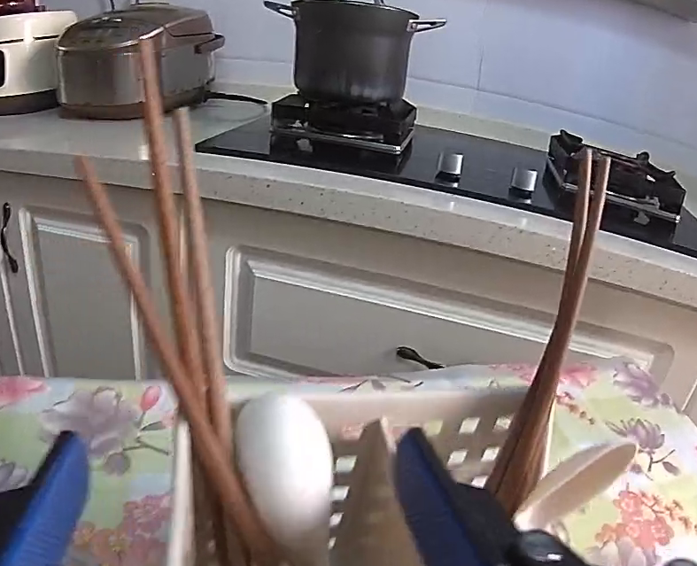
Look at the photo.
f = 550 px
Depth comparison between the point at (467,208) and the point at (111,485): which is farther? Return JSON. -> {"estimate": "point at (467,208)"}
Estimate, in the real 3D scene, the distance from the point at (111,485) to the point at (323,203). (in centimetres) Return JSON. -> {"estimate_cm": 41.8}
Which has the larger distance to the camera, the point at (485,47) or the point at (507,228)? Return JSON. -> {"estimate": "point at (485,47)"}
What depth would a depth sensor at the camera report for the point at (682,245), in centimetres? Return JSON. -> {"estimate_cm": 64.8}
